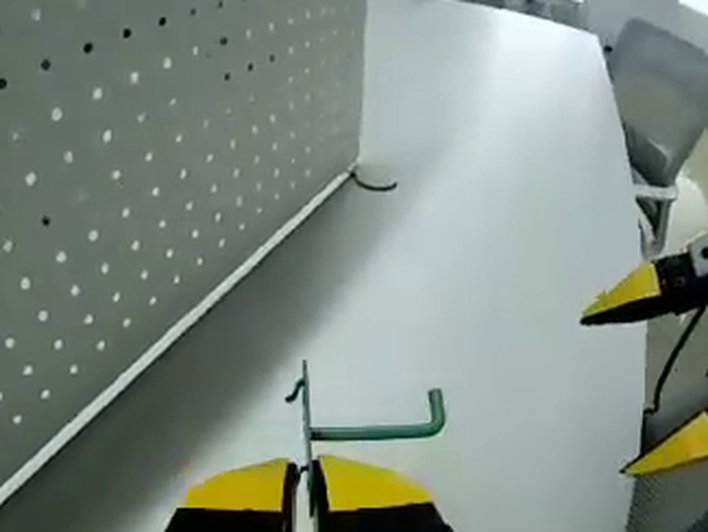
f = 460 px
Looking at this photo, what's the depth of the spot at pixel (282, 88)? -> 34.9 centimetres
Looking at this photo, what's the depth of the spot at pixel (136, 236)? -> 26.6 centimetres
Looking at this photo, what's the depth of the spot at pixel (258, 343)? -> 34.6 centimetres
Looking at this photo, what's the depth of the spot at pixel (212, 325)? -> 35.5 centimetres
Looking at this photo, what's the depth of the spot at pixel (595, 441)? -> 29.3 centimetres
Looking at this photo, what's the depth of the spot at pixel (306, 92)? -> 38.4 centimetres
